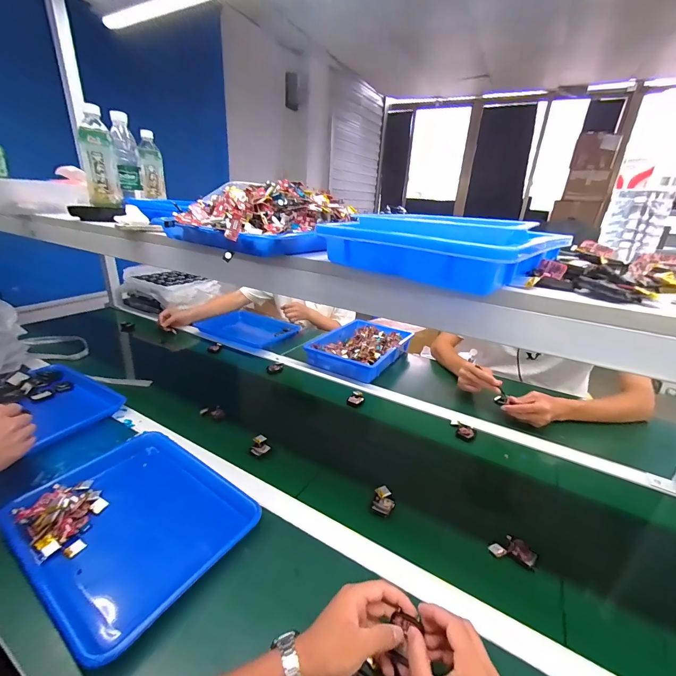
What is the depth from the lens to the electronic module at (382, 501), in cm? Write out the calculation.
Edges: (383, 485), (383, 516)
True size across the view ≈ 5.5 cm
Apparent size = 516 - 485 = 31 px
Focal length ≈ 340 px
Depth = focal length * true size / apparent size = 340 * 5.5 / 31 = 60.3 cm
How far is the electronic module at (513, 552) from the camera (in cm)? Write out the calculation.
Edges: (489, 544), (537, 561)
True size across the view ≈ 7.9 cm
Apparent size = sqrt((537 - 489)^2 + (561 - 544)^2) = 51 px
Depth = focal length * true size / apparent size = 340 * 7.9 / 51 = 52.7 cm
